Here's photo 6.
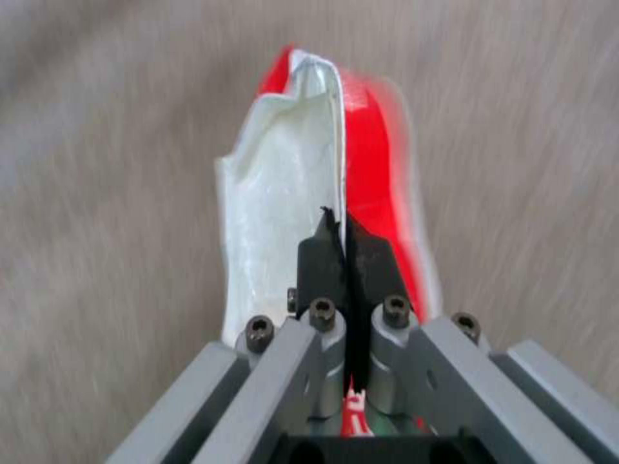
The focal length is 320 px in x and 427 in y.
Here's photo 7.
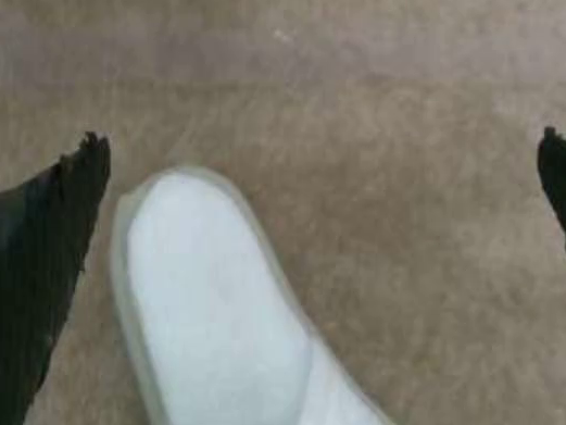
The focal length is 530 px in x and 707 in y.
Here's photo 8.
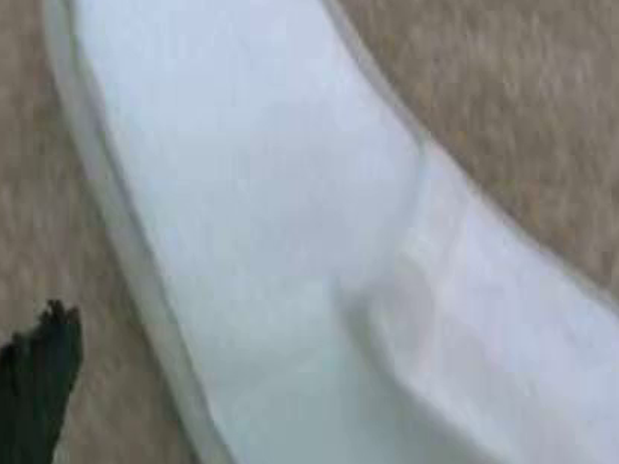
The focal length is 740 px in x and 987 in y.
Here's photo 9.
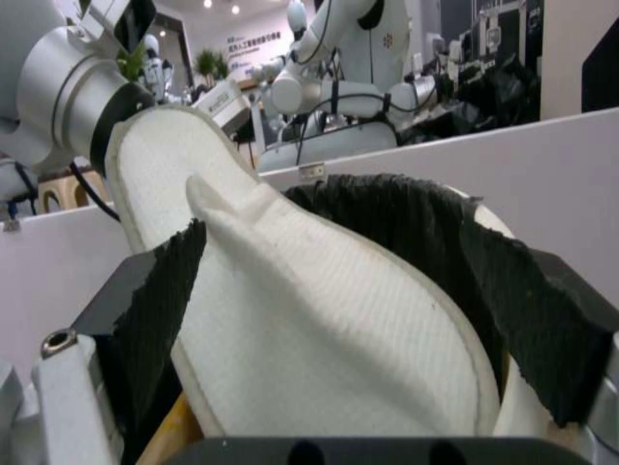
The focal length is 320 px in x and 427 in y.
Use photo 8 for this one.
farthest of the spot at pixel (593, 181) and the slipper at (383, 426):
spot at pixel (593, 181)
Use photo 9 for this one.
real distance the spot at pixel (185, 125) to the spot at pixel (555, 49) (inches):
62.2
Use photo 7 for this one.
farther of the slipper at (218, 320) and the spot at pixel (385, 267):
spot at pixel (385, 267)
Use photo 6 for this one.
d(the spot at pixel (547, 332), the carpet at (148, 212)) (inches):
12.7
